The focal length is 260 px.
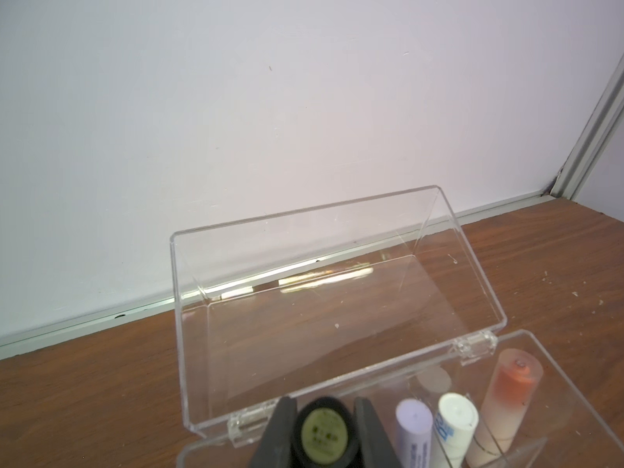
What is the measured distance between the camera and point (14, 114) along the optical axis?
20.9cm

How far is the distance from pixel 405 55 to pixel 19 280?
43.4 cm

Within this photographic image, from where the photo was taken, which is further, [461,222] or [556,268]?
[461,222]

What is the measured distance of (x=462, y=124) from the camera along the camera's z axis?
34.3 cm

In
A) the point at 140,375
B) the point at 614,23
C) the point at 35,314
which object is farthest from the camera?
the point at 614,23

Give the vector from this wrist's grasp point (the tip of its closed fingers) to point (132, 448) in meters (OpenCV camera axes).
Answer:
(-0.138, 0.092, 0.099)

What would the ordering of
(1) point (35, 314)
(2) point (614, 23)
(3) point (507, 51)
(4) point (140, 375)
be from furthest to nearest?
(2) point (614, 23)
(3) point (507, 51)
(1) point (35, 314)
(4) point (140, 375)

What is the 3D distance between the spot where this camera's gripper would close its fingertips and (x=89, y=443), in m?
0.222

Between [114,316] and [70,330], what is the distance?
41 mm

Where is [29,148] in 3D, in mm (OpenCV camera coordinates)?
(-221, -62, 220)

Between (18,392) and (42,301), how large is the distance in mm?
83

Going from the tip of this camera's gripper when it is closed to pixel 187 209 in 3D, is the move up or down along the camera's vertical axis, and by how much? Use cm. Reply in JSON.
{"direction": "up", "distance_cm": 8.0}

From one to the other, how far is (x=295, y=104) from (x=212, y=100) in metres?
0.075

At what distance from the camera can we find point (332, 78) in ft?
0.873

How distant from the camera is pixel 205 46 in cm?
22.4

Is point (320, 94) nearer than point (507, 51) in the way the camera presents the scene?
Yes

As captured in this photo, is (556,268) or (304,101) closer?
(304,101)

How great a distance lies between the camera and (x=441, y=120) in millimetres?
330

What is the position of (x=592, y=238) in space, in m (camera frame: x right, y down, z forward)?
(0.403, 0.005, 0.361)

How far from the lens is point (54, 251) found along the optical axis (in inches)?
10.28

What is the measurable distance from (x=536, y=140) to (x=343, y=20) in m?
0.353

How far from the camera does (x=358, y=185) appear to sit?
0.338 meters

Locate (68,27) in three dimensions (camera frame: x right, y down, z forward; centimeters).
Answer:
(-16.5, -13.1, 19.7)

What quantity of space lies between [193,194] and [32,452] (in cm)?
22.6

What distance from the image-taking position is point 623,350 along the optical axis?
0.731 ft

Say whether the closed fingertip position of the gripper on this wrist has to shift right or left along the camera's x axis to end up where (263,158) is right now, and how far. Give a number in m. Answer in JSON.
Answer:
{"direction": "left", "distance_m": 0.054}

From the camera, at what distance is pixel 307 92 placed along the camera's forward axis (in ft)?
0.868
